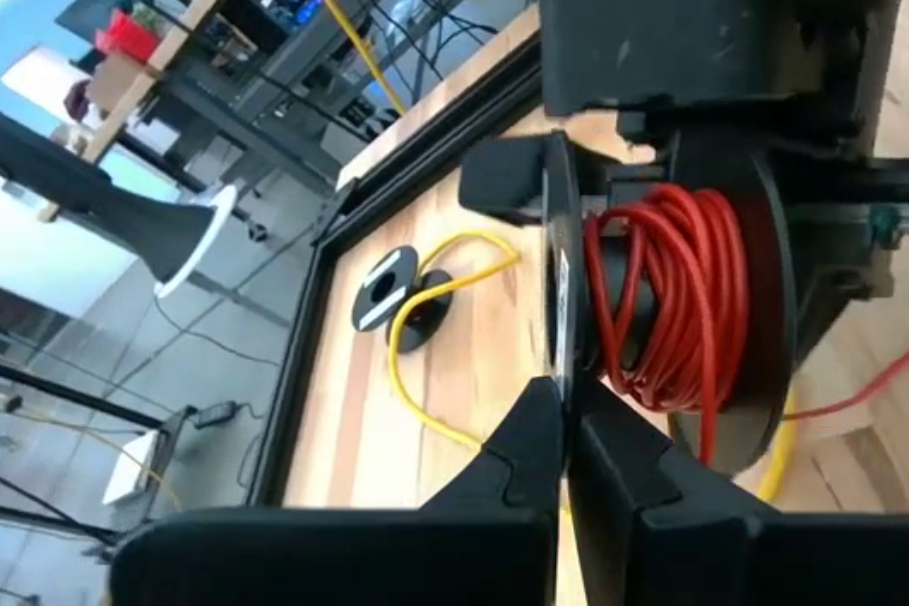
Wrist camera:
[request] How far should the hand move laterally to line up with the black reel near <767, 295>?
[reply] 3.6 centimetres right
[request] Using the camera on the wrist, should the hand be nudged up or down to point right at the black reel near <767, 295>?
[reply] up
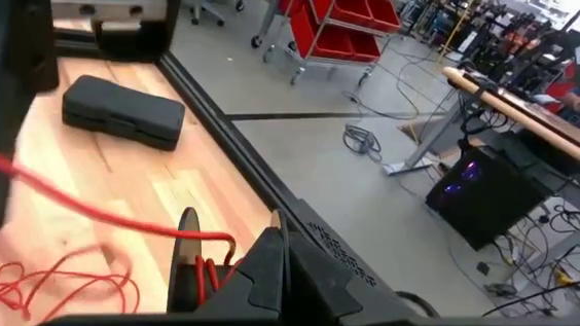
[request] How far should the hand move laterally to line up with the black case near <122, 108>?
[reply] 19.0 centimetres left
